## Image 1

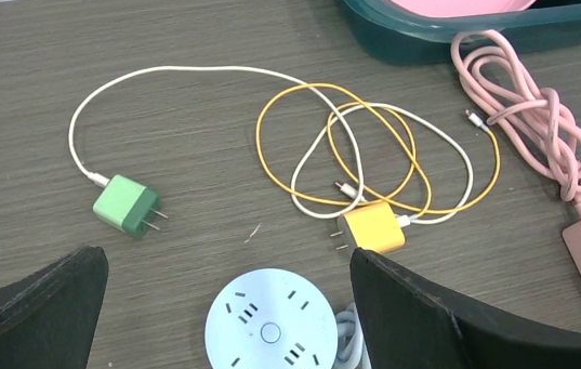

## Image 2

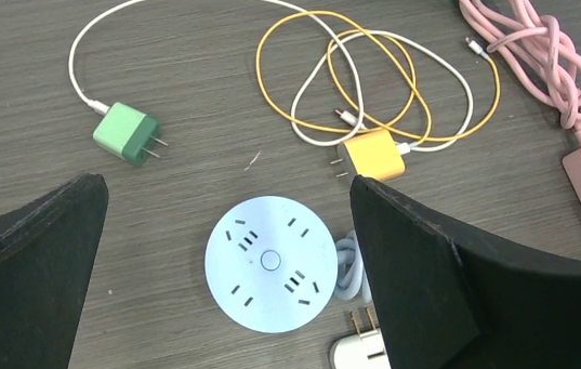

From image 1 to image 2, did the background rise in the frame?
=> yes
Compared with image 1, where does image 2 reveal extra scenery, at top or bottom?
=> bottom
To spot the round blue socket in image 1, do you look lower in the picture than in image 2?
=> yes
